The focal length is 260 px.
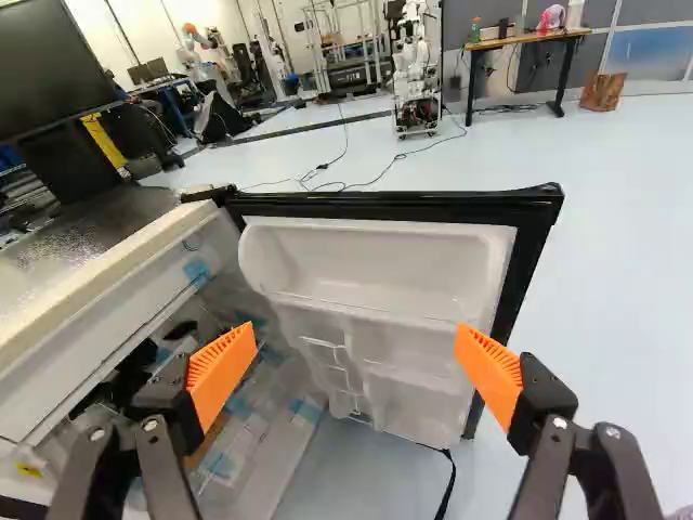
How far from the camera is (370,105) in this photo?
4716mm

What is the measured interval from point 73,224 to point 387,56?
21.111ft

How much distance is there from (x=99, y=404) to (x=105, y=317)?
36.8cm

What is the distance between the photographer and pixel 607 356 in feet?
2.899

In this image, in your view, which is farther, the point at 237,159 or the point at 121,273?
the point at 237,159

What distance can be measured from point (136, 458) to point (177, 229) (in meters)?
0.367

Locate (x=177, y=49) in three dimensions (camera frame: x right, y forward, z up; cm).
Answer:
(-386.1, 534.6, 474.3)

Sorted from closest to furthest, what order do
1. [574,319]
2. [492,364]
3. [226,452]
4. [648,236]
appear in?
1. [492,364]
2. [226,452]
3. [574,319]
4. [648,236]

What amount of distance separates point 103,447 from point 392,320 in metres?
0.343

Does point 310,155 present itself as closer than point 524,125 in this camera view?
No

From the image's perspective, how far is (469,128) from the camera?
2881mm

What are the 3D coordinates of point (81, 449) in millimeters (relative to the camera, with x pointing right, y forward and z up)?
(-102, 90, -65)

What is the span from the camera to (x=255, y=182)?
286.5 cm

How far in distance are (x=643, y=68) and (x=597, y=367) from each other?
3.699m

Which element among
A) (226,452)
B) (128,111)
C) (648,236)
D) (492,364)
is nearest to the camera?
(492,364)

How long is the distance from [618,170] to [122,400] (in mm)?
2810

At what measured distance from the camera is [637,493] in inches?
3.03

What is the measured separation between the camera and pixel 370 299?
0.431 m

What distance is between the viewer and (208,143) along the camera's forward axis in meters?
4.655

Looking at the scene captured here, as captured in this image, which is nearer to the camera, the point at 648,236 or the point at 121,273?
the point at 121,273

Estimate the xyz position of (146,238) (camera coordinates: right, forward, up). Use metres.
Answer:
(-0.294, 0.356, 0.045)

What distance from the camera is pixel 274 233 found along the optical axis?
0.439 meters

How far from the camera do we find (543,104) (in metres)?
3.004
